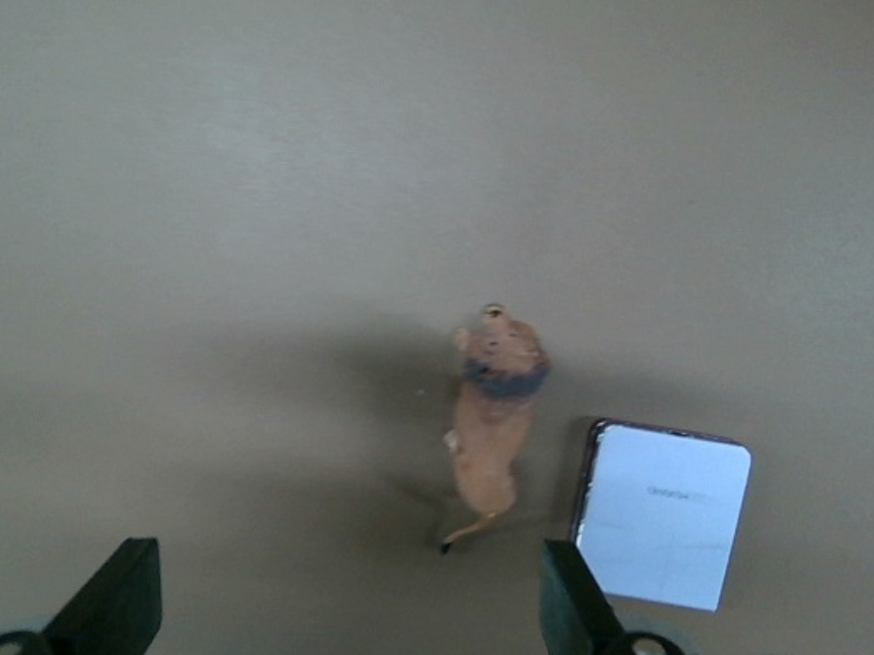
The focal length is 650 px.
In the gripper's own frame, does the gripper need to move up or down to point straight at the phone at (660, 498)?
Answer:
down
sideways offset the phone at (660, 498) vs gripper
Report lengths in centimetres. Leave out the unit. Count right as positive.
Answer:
13.8
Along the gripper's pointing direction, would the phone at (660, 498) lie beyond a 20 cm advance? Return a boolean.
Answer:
False
